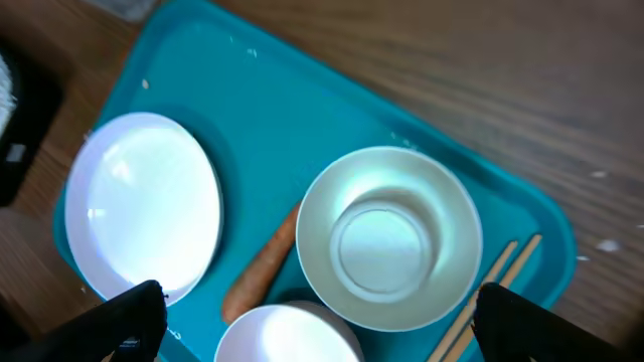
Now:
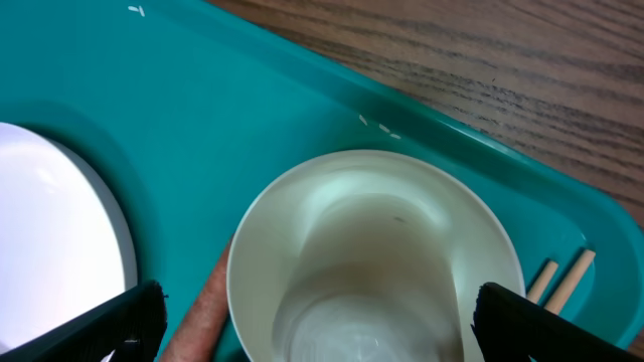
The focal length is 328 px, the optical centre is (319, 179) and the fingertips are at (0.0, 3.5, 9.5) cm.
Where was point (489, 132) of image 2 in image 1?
[477, 151]
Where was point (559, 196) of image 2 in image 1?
[519, 195]
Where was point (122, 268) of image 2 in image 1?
[218, 214]
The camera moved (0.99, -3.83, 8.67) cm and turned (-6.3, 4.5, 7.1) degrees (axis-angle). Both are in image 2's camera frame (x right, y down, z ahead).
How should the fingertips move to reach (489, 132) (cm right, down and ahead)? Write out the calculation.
Match in image 1: (477, 151)
Lens distortion: small
Without the rotation = (477, 151) rotated by (6.3, -4.5, -7.1) degrees = (442, 98)
Shift in x = 442 - 489 = -47 px
Pixels from centre = 442 - 319 = 123 px
Depth = (focal length * move right - pixels from centre * move ahead) / shift = (328 * 0.99 - 123 * 8.67) / (-47) = (324.72 - 1066.41) / (-47) = -741.69 / (-47) = 15.8 cm
Right of the camera = (x - centre x) * depth / focal length = (489 - 319) * 15.8 / 328 = 8.2 cm
Down from the camera = (y - centre y) * depth / focal length = (132 - 179) * 15.8 / 328 = -2.3 cm
From the fingertips = (right, down, depth) - fingertips = (8.2, -2.3, 15.8) - (0.0, 3.5, 9.5) = (8.2, -5.8, 6.3) cm
If I closed now, would that point be between the fingertips? no
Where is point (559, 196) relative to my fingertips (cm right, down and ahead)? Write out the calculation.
Match in image 1: (519, 195)
Lens distortion: small
Without the rotation = (519, 195) rotated by (6.3, -4.5, -7.1) degrees = (484, 137)
Shift in x = 484 - 559 = -75 px
Pixels from centre = 484 - 319 = 165 px
Depth = (focal length * move right - pixels from centre * move ahead) / shift = (328 * 0.99 - 165 * 8.67) / (-75) = (324.72 - 1430.55) / (-75) = -1105.83 / (-75) = 14.7 cm
Right of the camera = (x - centre x) * depth / focal length = (559 - 319) * 14.7 / 328 = 10.8 cm
Down from the camera = (y - centre y) * depth / focal length = (196 - 179) * 14.7 / 328 = 0.8 cm
From the fingertips = (right, down, depth) - fingertips = (10.8, 0.8, 14.7) - (0.0, 3.5, 9.5) = (10.8, -2.7, 5.2) cm
If I closed now, would that point be between the fingertips? no
